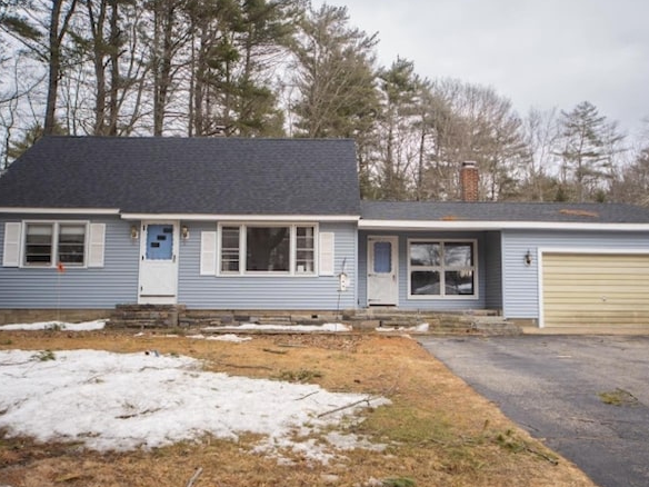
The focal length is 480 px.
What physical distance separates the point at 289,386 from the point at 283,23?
1976 cm

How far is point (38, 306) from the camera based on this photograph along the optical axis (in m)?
11.7

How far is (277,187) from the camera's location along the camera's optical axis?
42.0 feet

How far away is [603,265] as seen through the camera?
12.4 meters

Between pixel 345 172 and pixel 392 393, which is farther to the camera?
pixel 345 172

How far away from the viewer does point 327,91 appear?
23.7m

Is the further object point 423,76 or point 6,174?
point 423,76

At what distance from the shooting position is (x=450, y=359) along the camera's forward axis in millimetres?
7702

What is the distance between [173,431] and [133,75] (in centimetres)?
1957

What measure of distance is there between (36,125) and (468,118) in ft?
69.2

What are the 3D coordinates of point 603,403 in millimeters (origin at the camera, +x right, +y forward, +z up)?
(2921, 5046, -1666)

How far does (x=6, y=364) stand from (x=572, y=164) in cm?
2974

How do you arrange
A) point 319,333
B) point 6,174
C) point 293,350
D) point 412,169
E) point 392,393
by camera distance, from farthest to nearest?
point 412,169 → point 6,174 → point 319,333 → point 293,350 → point 392,393

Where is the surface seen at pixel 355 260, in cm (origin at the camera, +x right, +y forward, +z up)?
(76, 1208, -43)

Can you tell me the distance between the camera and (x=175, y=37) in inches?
780

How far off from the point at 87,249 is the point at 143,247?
4.47 feet

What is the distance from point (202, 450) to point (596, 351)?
309 inches

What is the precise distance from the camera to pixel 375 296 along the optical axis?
13.4 meters

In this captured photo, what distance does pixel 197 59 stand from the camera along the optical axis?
2016 centimetres

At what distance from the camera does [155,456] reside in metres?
3.26

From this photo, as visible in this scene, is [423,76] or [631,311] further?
[423,76]

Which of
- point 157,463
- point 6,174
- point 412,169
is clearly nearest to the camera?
point 157,463

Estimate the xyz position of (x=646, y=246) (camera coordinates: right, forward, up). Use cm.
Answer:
(831, 1245, -7)
